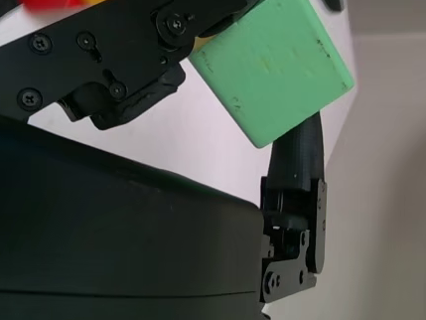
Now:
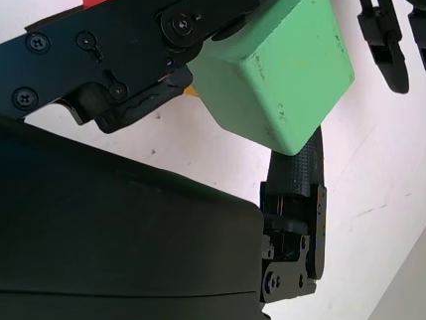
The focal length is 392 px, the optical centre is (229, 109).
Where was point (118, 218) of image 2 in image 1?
on the gripper
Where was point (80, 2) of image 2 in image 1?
out of view
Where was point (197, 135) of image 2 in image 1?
hidden
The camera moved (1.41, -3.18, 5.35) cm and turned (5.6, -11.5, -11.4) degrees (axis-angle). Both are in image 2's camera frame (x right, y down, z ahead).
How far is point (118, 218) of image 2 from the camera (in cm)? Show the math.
Match in image 1: it moves with the camera, so can't triangulate
Depth by eye ≈ 6.5 cm
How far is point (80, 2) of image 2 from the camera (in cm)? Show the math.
Match in image 1: out of view, so can't triangulate
Depth by eye ≈ 22.8 cm
